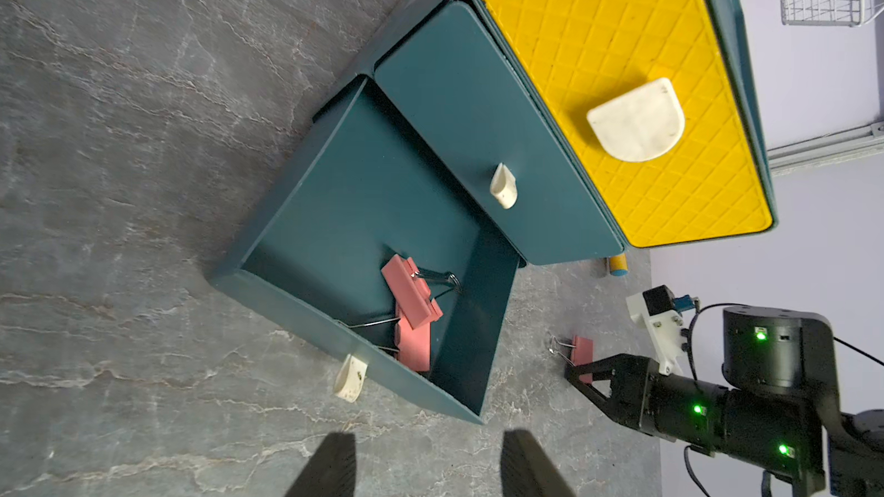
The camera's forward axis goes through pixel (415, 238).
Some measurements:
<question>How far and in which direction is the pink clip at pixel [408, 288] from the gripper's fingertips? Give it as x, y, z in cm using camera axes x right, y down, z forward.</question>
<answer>(-1.0, -1.6, 18.5)</answer>
